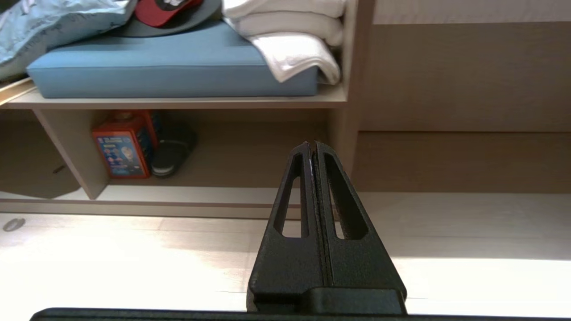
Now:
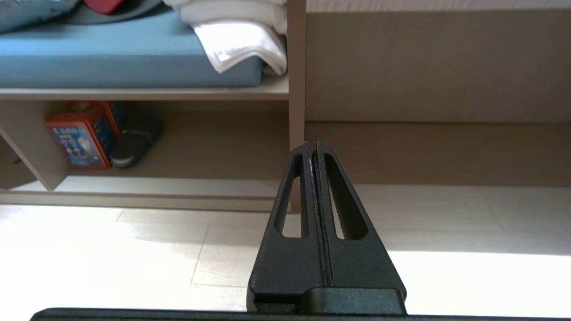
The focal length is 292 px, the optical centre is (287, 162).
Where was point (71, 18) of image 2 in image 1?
[124, 31]
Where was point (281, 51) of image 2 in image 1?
[334, 62]
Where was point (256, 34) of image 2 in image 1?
[314, 46]
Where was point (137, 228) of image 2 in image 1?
[179, 237]
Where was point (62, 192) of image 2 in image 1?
[104, 201]
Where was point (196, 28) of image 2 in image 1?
[254, 40]
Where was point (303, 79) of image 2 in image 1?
[362, 88]
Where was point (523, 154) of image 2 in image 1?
[553, 163]
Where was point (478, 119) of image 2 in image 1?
[505, 128]
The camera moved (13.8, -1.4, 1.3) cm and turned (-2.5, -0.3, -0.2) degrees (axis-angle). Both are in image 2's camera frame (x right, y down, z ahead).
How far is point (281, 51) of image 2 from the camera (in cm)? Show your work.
Same point in image 1: (334, 62)
Lens distortion: small
Corrected for the turn = (334, 62) rotated by (2.5, 0.3, 0.2) degrees = (337, 48)
Parallax in x = 337 − 281 = 56 px
Pixels from centre = 337 − 287 = 50 px
Depth = (focal length × move right − pixels from centre × move ahead) ÷ parallax = (292 × 13.8 − 50 × 1.3) ÷ 56 = (4029.6 − 65) ÷ 56 = 3964.6 ÷ 56 = 70.8 cm
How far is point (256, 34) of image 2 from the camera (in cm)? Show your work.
Same point in image 1: (314, 46)
Lens distortion: small
Corrected for the turn = (314, 46) rotated by (2.5, 0.3, 0.2) degrees = (316, 31)
Parallax in x = 316 − 256 = 60 px
Pixels from centre = 316 − 287 = 29 px
Depth = (focal length × move right − pixels from centre × move ahead) ÷ parallax = (292 × 13.8 − 29 × 1.3) ÷ 60 = (4029.6 − 37.7) ÷ 60 = 3991.9 ÷ 60 = 66.5 cm
